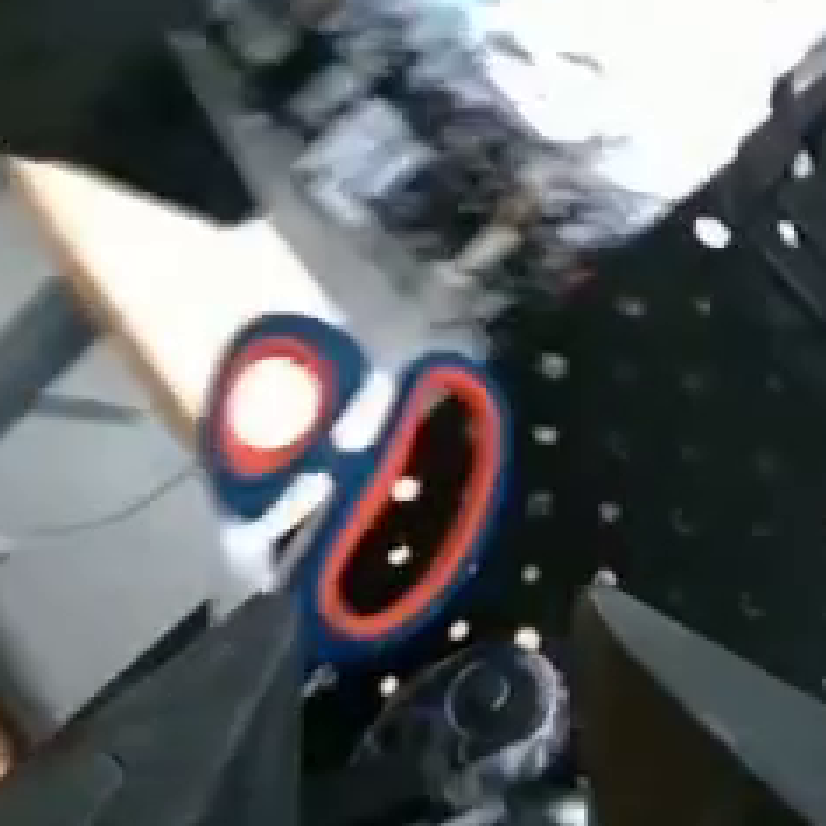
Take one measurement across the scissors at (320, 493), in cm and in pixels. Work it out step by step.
True span ≈ 7.8 cm
Edges: (201, 463), (489, 537)
Span in pixels = √((489 - 201)² + (537 - 463)²) = 297 px
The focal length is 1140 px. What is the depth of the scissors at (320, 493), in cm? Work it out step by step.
Depth = focal length × true span / span in pixels = 1140 × 7.8 / 297 = 29.9 cm
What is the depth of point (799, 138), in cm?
27.5
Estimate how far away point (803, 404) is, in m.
0.277
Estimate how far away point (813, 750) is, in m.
0.073
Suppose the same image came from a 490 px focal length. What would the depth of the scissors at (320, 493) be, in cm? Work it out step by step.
Depth = focal length × true span / span in pixels = 490 × 7.8 / 297 = 12.9 cm
